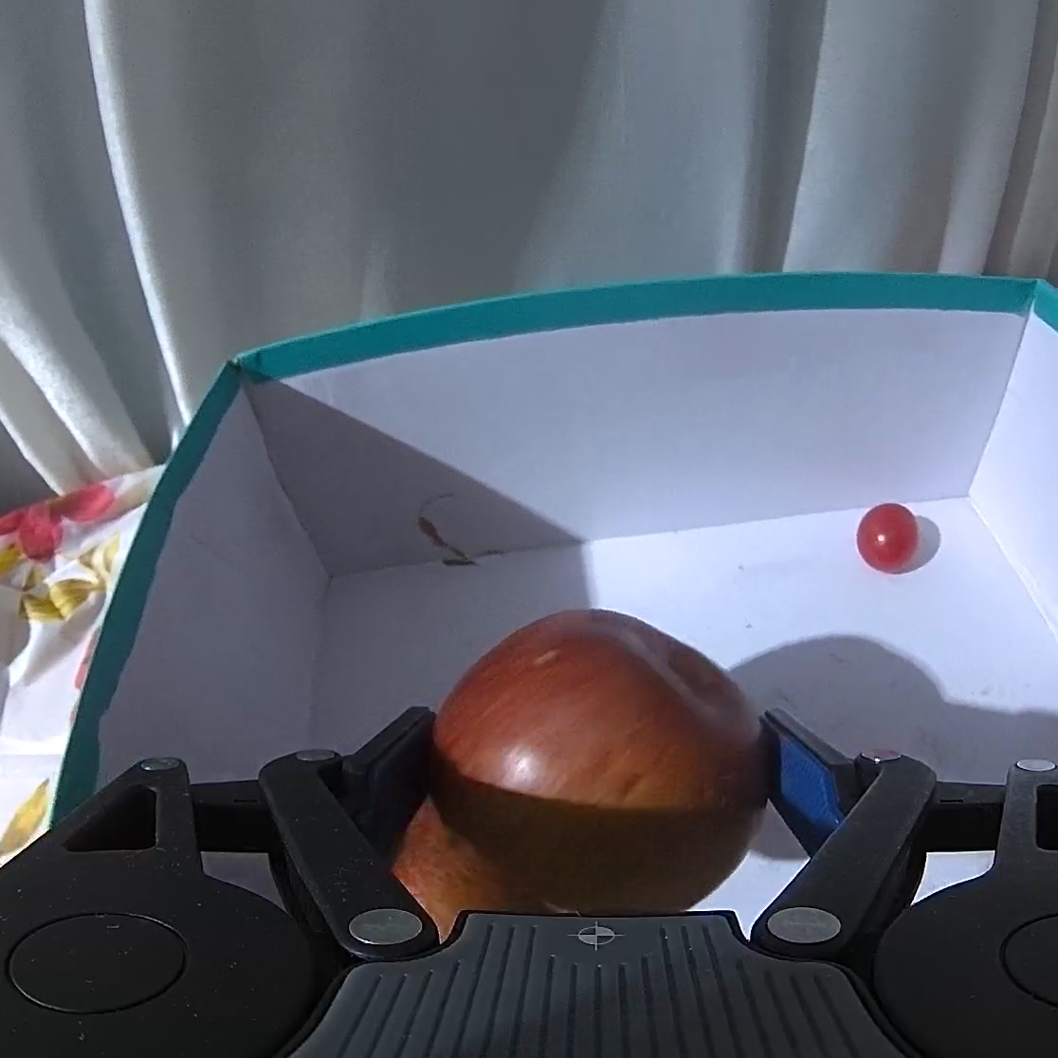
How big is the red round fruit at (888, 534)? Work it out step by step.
Real span ≈ 2.6 cm
Edges: (888, 503), (888, 572)
Apparent span = 572 − 503 = 69 px
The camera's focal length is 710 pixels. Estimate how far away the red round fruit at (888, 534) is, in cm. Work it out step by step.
Depth = focal length × real span ÷ apparent span = 710 × 2.6 ÷ 69 = 26.8 cm
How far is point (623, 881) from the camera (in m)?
0.098
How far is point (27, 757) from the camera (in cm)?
22.0
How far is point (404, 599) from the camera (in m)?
0.267
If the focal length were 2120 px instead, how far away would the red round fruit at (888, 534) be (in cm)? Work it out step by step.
Depth = focal length × real span ÷ apparent span = 2120 × 2.6 ÷ 69 = 79.9 cm
